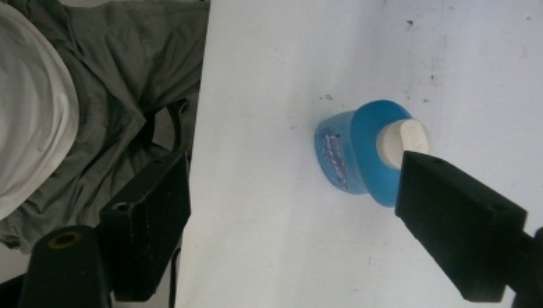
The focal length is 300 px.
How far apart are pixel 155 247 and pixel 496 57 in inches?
18.69

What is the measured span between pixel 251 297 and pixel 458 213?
35.0cm

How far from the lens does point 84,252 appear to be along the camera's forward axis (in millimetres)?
59

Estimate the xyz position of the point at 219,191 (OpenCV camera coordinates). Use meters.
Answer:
(-0.065, 0.047, 0.377)

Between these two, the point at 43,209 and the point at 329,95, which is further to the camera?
the point at 43,209

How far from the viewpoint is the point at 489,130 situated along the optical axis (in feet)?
1.282

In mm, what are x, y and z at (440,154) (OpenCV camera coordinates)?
(215, 0, 388)

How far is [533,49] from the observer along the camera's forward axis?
39.6cm

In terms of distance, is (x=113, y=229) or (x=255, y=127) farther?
(x=255, y=127)

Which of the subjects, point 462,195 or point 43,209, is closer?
point 462,195

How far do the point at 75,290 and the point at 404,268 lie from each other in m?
0.406

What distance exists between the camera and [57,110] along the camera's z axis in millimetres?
432

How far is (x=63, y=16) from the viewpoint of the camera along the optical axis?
42.8 centimetres

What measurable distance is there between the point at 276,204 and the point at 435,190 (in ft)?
0.996

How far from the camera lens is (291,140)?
0.381m

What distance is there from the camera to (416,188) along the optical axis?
9.1 centimetres

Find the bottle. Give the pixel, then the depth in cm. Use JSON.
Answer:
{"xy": [361, 154], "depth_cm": 22.4}

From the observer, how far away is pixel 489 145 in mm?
390
